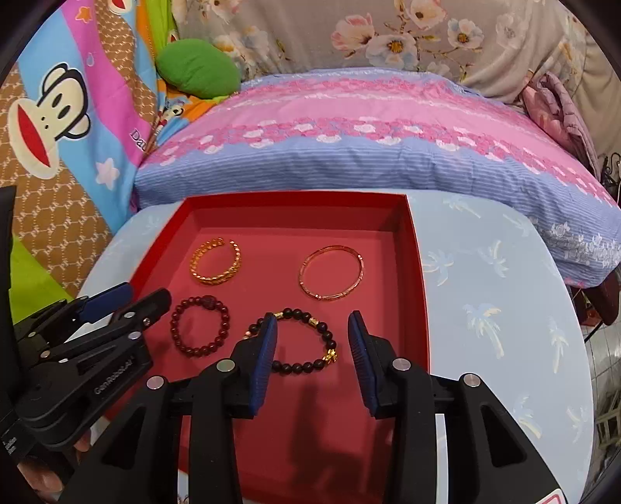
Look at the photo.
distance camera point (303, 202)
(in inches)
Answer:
It's roughly 9.1 inches from the lens.
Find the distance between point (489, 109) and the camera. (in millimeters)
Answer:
I'd say 537 millimeters.
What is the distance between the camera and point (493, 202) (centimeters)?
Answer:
It's 26.5 centimeters away.
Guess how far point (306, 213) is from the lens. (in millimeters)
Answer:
Close to 241 millimeters.
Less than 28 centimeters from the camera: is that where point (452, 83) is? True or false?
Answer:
False
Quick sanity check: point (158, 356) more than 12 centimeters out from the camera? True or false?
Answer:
True
